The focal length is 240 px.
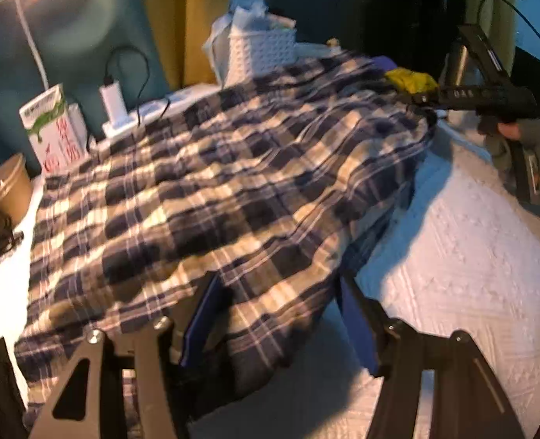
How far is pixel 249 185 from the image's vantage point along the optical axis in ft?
0.518

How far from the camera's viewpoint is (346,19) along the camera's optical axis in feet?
2.164

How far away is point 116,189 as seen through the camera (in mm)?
159

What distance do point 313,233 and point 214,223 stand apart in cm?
5.7

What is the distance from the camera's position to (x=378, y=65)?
0.454 metres

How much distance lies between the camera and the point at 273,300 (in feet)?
0.373

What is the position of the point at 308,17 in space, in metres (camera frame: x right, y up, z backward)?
(0.131, 0.715, -0.618)

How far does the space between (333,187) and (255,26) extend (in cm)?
25.2

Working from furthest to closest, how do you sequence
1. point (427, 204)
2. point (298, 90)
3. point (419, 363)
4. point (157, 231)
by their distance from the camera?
point (298, 90), point (427, 204), point (157, 231), point (419, 363)

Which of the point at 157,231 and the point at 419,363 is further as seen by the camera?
the point at 157,231

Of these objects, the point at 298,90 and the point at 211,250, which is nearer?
the point at 211,250

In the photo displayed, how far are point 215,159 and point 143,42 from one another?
0.246 meters

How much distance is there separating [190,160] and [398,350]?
0.185 m

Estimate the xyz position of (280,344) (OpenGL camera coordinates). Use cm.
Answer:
(0.5, -5.7, -10.0)

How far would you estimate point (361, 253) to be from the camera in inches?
5.66

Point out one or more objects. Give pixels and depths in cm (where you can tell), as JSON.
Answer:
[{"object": "white lattice basket", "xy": [261, 53], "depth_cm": 26.8}, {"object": "plaid pants", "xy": [216, 184], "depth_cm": 16.1}, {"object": "white quilted cover", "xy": [469, 246], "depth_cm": 15.5}, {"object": "milk carton", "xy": [54, 129]}]

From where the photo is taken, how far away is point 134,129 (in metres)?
0.266

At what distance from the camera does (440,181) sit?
212 mm
